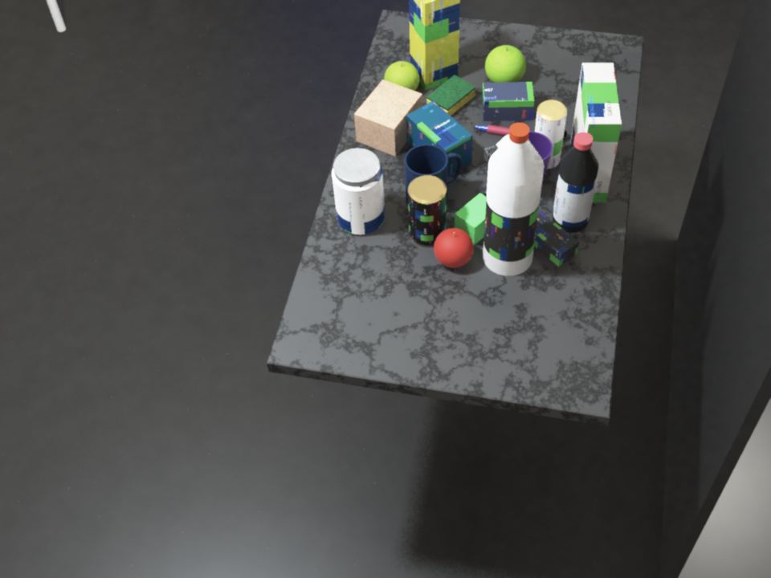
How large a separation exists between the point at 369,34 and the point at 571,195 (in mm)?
1605

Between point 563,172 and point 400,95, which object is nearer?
point 563,172

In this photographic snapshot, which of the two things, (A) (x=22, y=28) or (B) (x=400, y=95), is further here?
(A) (x=22, y=28)

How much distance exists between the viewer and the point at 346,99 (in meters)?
3.02

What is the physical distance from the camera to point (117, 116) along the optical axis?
118.53 inches

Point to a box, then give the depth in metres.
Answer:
[386, 117], 1.932 metres

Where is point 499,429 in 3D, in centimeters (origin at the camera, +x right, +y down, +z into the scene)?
(26.2, 32.1, 234.2)

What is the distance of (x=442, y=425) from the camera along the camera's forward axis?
7.718ft

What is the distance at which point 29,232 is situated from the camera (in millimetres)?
2753

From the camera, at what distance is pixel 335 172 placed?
1759mm

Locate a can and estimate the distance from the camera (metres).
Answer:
(426,209), 1.751 metres

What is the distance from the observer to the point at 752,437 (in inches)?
90.72

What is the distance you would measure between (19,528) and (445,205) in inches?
47.96

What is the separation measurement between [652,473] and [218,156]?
4.812 ft

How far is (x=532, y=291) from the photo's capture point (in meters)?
1.77

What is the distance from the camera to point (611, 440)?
231.4 centimetres

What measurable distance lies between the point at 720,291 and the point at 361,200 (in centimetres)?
69.0

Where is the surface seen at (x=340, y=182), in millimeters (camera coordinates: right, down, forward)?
(-77, -184, 1763)

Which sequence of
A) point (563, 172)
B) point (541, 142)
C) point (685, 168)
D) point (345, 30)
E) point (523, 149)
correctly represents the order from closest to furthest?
point (523, 149), point (563, 172), point (541, 142), point (685, 168), point (345, 30)
